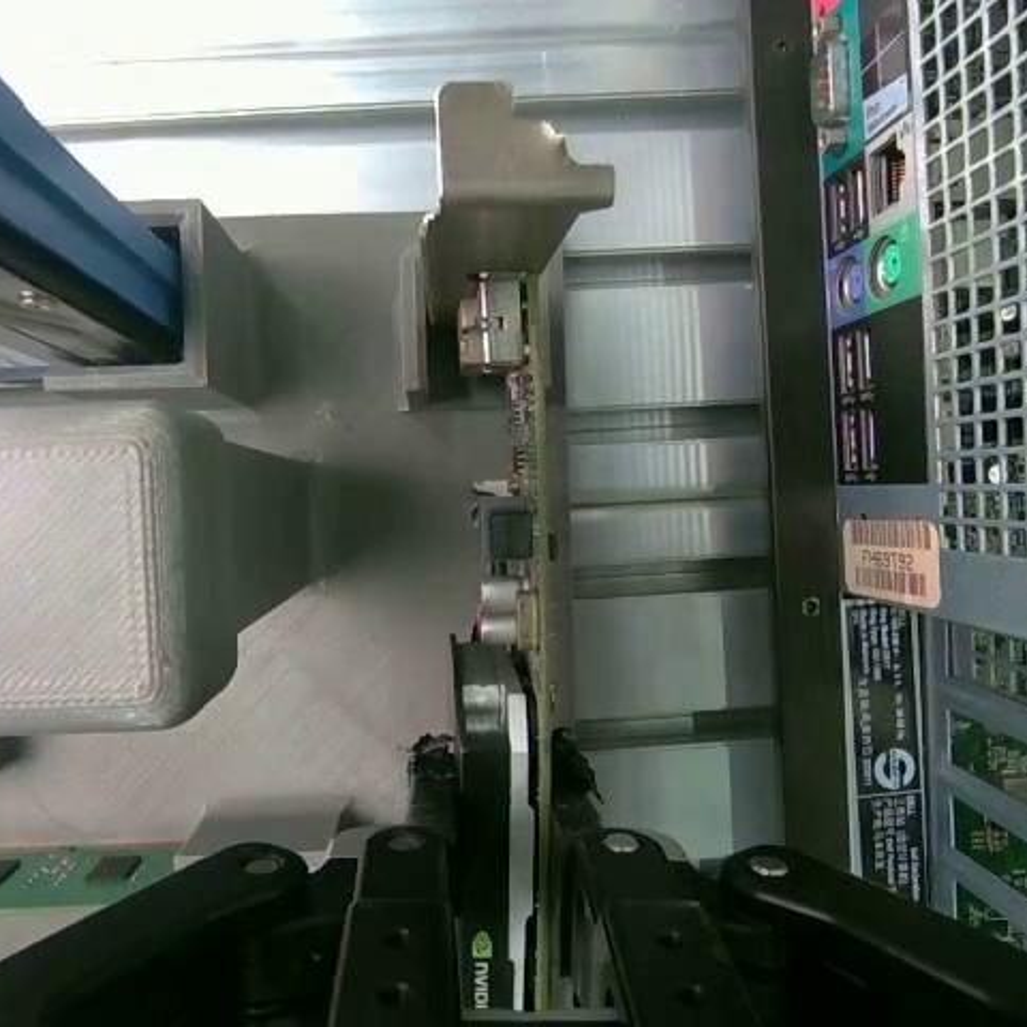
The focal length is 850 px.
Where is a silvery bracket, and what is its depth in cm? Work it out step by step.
Location: (491, 212)
Endpoints: (439, 202), (610, 202)
Span in the image = 610 - 439 = 171 px
True span ~ 1.9 cm
Depth = focal length * true span / span in the image = 850 * 1.9 / 171 = 9.4 cm
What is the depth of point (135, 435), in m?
0.07
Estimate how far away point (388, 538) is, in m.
0.21
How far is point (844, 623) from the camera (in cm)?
20.3
